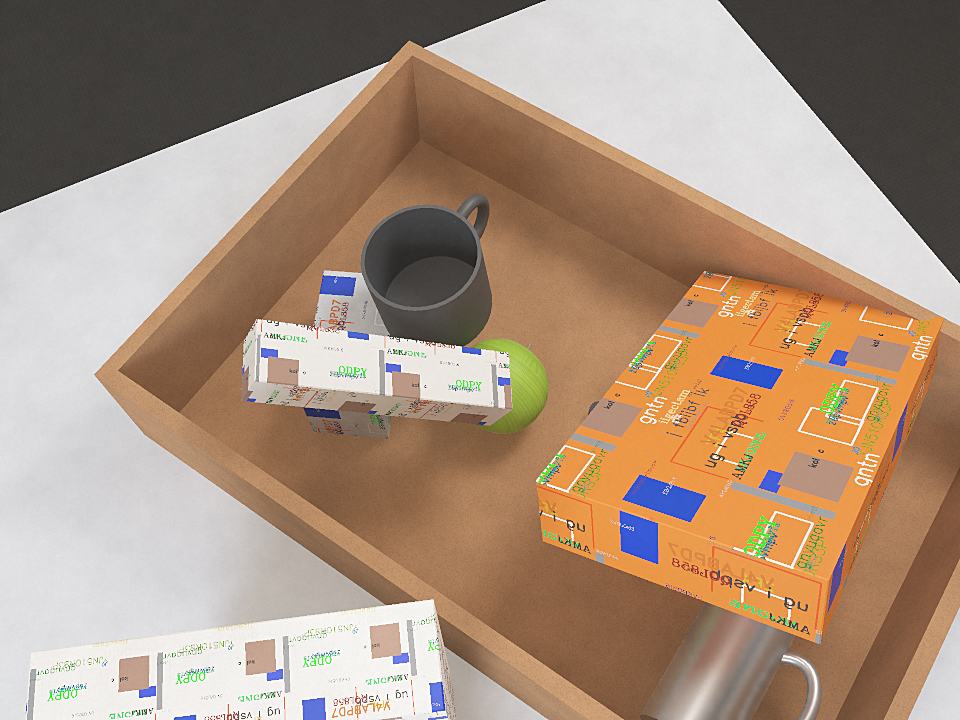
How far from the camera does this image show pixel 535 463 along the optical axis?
32.35 inches

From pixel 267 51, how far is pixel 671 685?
175.2 centimetres

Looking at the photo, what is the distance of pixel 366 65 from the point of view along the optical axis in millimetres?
2063

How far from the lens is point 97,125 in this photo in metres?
1.997

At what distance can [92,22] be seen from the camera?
2123 millimetres

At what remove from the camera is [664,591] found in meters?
0.774

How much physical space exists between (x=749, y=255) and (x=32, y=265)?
650 mm

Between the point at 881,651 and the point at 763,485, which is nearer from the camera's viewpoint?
the point at 763,485

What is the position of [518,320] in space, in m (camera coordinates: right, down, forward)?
(0.035, -0.036, 0.882)

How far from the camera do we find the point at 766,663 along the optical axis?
2.268ft

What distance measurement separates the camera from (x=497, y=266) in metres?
0.908

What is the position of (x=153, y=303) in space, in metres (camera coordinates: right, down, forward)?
(-0.299, -0.052, 0.896)

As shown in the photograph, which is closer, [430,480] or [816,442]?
[816,442]

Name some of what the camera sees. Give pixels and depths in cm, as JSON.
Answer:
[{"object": "mug", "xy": [430, 272], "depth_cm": 81.1}]

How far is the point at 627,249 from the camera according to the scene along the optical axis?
90.7cm

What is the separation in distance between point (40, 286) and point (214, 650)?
1.817 ft

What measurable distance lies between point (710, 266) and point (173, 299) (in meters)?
0.449

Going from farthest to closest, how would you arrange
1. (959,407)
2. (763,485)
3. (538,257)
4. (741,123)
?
1. (741,123)
2. (538,257)
3. (959,407)
4. (763,485)
